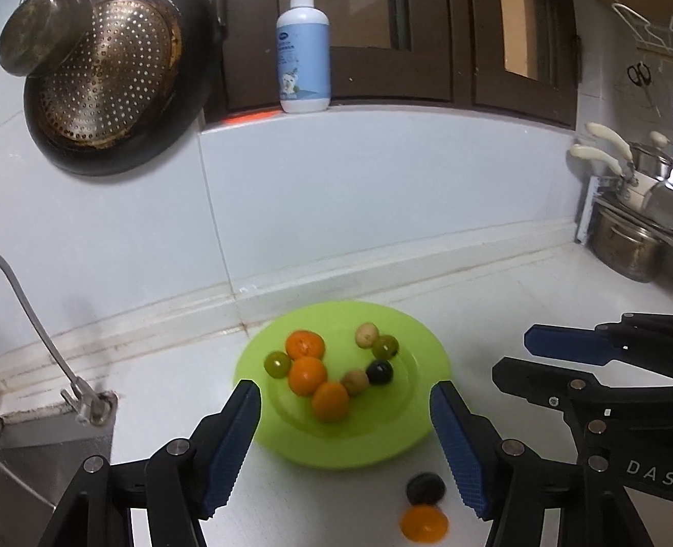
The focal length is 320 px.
1. Of the two, the spot at pixel <478, 240> and the spot at pixel <600, 330>, which one is farther back?
The spot at pixel <478, 240>.
2. Where along the depth axis is the spot at pixel <289, 539>, counting from the camera?
Around 17 centimeters.
3. Work out how far the spot at pixel <462, 73> is from the camera's viewpoint.
Around 40 centimeters.
4. State how much farther from the camera the spot at pixel <400, 458> is than the spot at pixel <473, 525>.
Around 6 centimeters.
5. What distance is there between the spot at pixel <473, 525> and the spot at pixel <289, 539>?
Around 14 centimeters.
6. Looking at this photo, what's the depth of the spot at pixel <85, 279>?
Around 30 centimeters.
